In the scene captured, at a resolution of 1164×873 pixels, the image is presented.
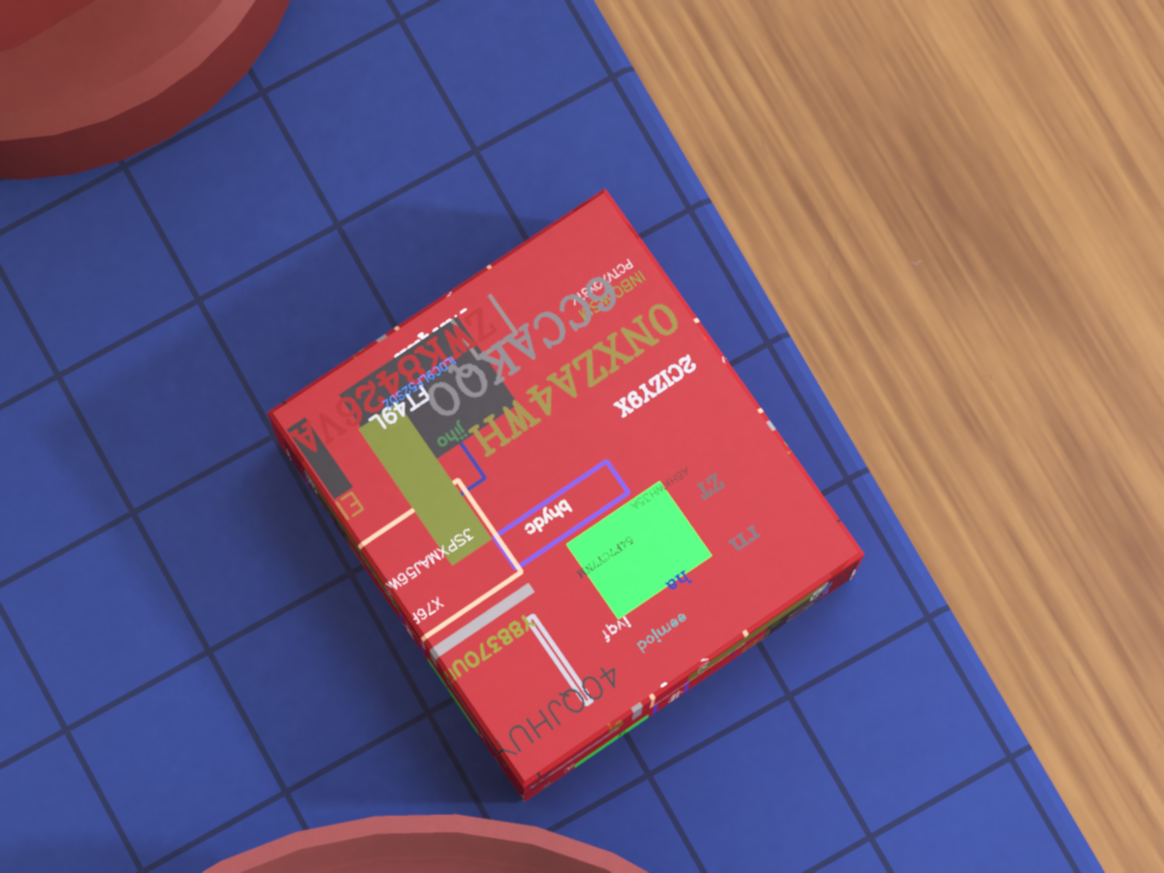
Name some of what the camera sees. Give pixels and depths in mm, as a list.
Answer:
- box (565, 493): 653 mm

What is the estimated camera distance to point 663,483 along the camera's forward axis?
653 millimetres

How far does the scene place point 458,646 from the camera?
64.7 cm

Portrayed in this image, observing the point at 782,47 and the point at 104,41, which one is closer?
the point at 104,41

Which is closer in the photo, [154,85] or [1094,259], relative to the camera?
[154,85]

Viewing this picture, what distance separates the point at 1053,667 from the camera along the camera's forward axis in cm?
135.9

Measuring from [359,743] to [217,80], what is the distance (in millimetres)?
125

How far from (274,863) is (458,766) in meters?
0.052

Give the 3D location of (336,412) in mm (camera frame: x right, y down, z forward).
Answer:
(-44, -4, 655)

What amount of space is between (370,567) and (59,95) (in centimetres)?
10.1

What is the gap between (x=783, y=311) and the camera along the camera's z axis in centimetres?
138.4

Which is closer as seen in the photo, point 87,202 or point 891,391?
point 87,202

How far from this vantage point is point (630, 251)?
0.661 m

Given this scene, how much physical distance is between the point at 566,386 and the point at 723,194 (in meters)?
0.742

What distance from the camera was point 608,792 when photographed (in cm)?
67.1

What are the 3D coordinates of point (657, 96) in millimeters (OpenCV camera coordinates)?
(28, -129, 1399)

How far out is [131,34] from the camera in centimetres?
66.1

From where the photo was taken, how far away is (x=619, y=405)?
25.83 inches
